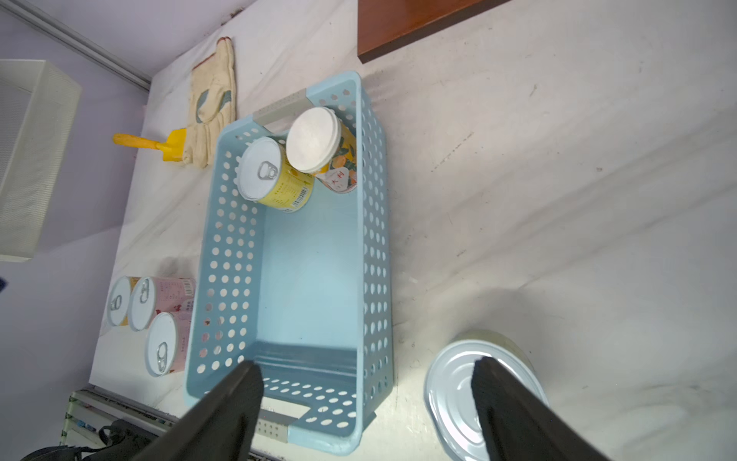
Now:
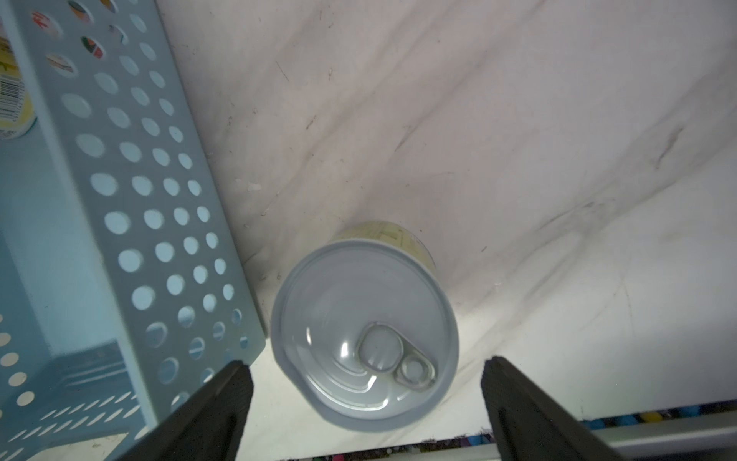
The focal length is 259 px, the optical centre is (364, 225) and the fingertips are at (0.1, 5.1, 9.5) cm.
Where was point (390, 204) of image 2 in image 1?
[508, 324]
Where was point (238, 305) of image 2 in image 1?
[387, 354]
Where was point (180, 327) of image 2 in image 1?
[369, 354]
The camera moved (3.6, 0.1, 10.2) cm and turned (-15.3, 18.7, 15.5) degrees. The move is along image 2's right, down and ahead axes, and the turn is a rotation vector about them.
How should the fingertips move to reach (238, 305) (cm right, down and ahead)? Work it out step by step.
In image 1: (387, 354)
Lens distortion: small
Corrected for the turn = (387, 354) rotated by (15.3, -18.7, -15.5) degrees = (326, 278)
Parallax in x = 326 - 238 = 88 px
Pixels from centre = 326 - 364 = -38 px
Depth = (focal length * move right - pixels from centre * move ahead) / parallax = (259 * 3.6 - (-38) * 10.2) / 88 = (932.4 - (-387.6)) / 88 = 1320 / 88 = 15.0 cm
Right of the camera ~ -7.3 cm
Down from the camera ~ 4.4 cm
Offset = (right, down, depth) - fingertips = (-7.3, 4.4, 15.0) - (0.1, 5.1, 9.5) = (-7.4, -0.7, 5.5) cm
Between the fingers? no
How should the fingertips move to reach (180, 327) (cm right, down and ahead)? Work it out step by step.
In image 1: (369, 354)
Lens distortion: small
Corrected for the turn = (369, 354) rotated by (15.3, -18.7, -15.5) degrees = (310, 284)
Parallax in x = 310 - 180 = 130 px
Pixels from centre = 310 - 364 = -54 px
Depth = (focal length * move right - pixels from centre * move ahead) / parallax = (259 * 3.6 - (-54) * 10.2) / 130 = (932.4 - (-550.8)) / 130 = 1483.2 / 130 = 11.4 cm
Right of the camera ~ -8.1 cm
Down from the camera ~ 4.2 cm
Offset = (right, down, depth) - fingertips = (-8.1, 4.2, 11.4) - (0.1, 5.1, 9.5) = (-8.2, -0.9, 1.9) cm
Between the fingers? no
